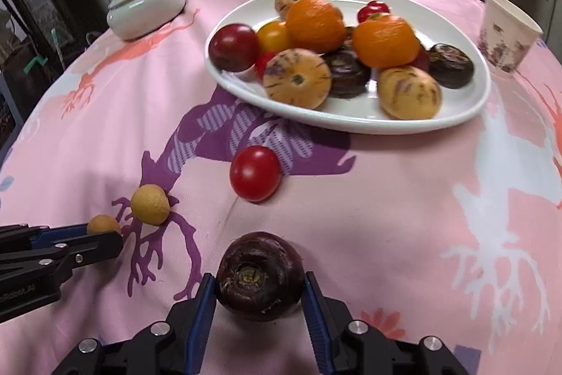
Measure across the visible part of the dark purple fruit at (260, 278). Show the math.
Actual size ≈ 4.0 cm
Endpoints: (242, 316), (281, 238)
Apparent size = √((281 - 242)² + (316 - 238)²) = 87 px
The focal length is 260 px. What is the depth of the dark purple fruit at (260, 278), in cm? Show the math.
Depth = focal length × actual size / apparent size = 260 × 4.0 / 87 = 12.0 cm
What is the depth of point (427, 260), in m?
0.12
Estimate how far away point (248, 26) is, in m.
0.15
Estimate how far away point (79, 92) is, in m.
0.28
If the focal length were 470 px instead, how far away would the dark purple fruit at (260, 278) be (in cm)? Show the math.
Depth = focal length × actual size / apparent size = 470 × 4.0 / 87 = 21.6 cm
